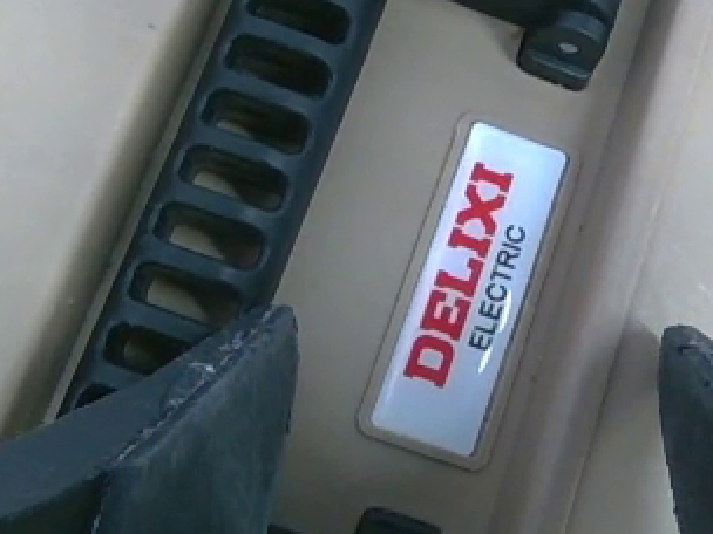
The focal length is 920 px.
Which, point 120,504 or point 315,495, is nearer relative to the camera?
point 120,504

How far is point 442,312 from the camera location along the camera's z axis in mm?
158

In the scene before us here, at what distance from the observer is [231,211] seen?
0.146 meters

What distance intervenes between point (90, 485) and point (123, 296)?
0.063 m

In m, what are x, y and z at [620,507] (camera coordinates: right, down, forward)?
(0.043, 0.039, 0.148)

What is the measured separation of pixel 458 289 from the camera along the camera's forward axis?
15.9 centimetres

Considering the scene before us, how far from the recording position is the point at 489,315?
0.159 meters

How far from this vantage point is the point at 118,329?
14.3 centimetres

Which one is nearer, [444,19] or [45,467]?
[45,467]

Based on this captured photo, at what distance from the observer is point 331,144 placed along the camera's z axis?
0.494ft

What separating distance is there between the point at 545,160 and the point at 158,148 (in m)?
0.067

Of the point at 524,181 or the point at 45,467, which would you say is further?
the point at 524,181

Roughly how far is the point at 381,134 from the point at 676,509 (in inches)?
3.11

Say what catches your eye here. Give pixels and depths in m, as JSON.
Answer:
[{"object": "black recessed handle", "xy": [259, 146], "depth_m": 0.148}, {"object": "red-lettered label", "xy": [463, 282], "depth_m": 0.159}]

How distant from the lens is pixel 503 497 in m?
0.154

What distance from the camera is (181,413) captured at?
0.105 m

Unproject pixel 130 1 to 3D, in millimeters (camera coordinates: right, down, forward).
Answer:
(-36, -43, 152)
